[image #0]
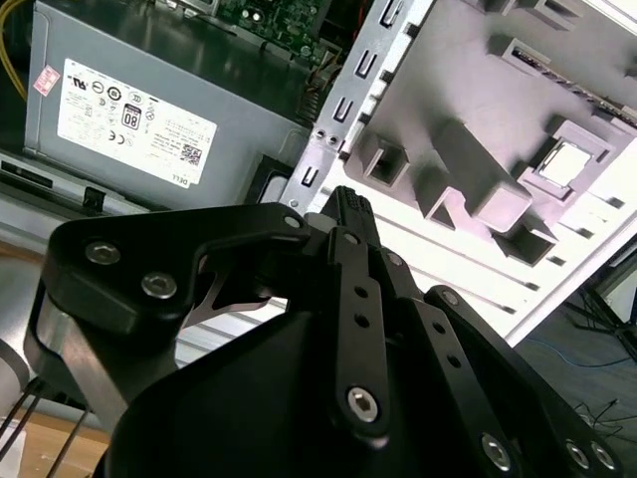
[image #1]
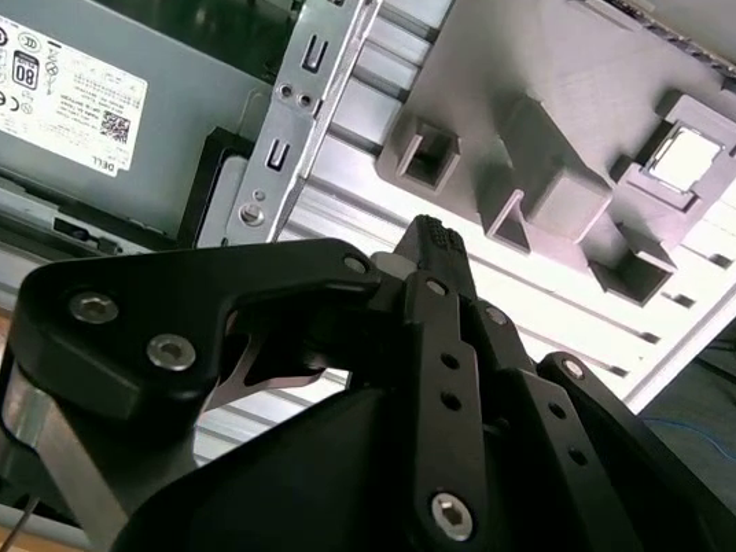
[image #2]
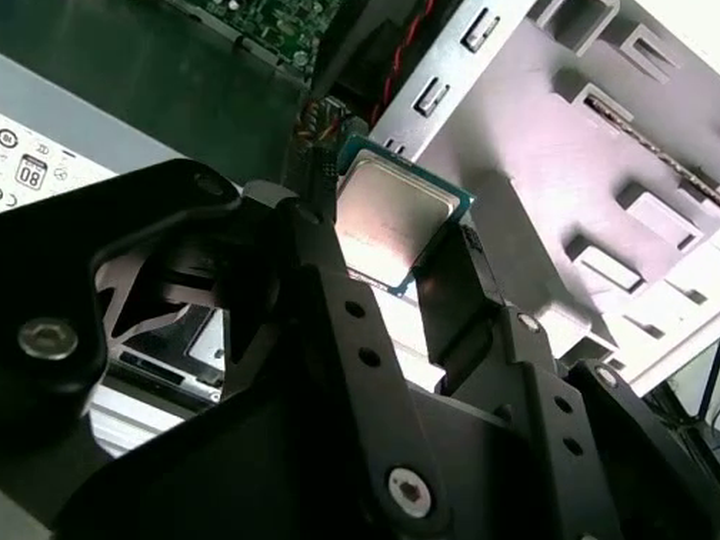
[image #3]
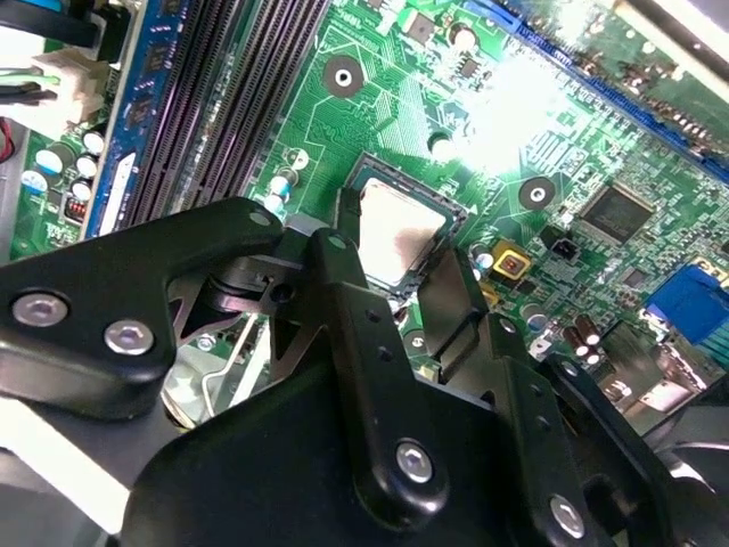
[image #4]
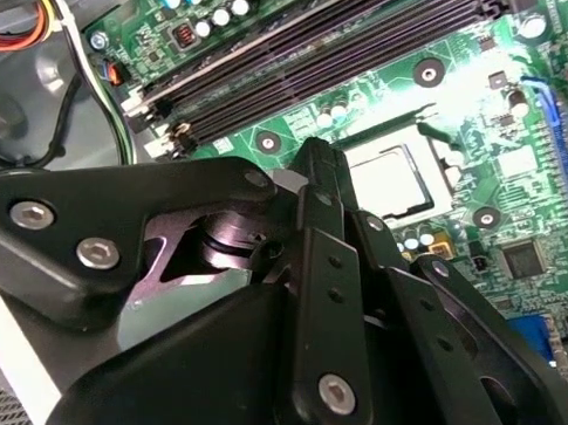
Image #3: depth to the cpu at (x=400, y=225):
15.6 cm
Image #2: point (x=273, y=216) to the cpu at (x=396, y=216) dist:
4.6 cm
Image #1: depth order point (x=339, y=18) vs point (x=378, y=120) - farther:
point (x=378, y=120)
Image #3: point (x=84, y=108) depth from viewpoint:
12.4 cm
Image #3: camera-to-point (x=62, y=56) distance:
11.9 cm
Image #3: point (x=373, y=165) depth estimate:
14.8 cm
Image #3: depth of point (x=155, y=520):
5.0 cm
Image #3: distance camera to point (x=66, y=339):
6.0 cm
